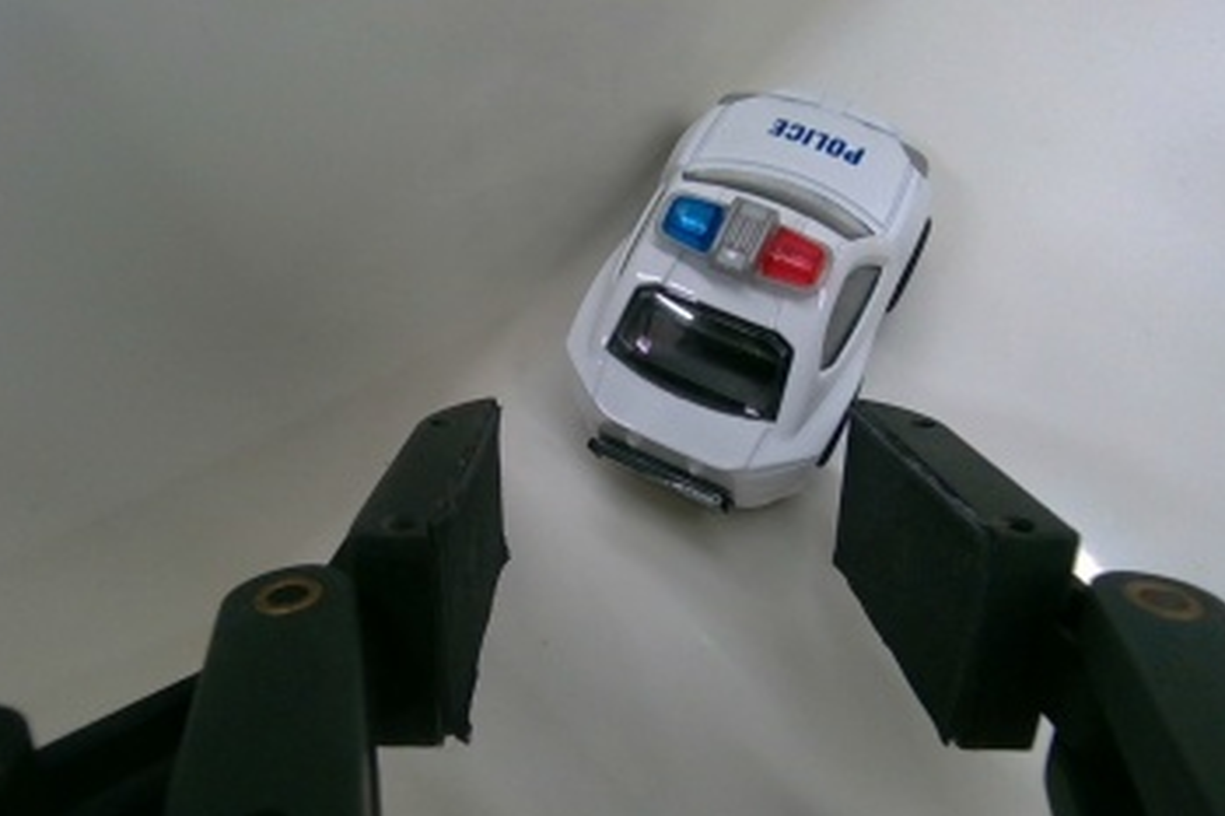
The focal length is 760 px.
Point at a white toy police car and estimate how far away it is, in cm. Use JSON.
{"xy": [754, 327], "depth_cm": 9.4}
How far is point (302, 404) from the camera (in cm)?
10.5
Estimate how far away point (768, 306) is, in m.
0.09
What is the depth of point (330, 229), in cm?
8.7
